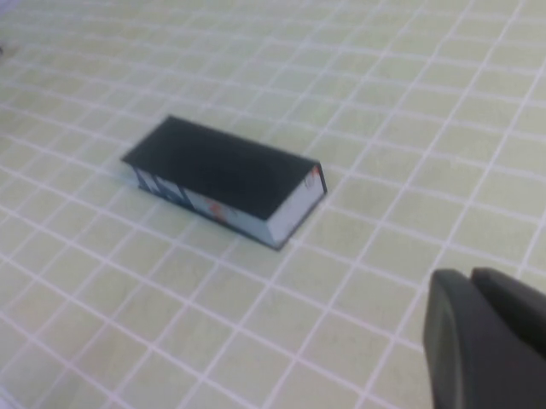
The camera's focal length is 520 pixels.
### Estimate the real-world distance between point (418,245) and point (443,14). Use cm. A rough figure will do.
34 cm

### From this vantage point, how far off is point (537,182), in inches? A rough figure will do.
16 in

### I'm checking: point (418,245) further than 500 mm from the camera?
no

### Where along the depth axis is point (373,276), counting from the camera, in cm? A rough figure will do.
38 cm

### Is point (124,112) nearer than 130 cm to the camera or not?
yes

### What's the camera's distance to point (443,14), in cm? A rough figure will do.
60 cm

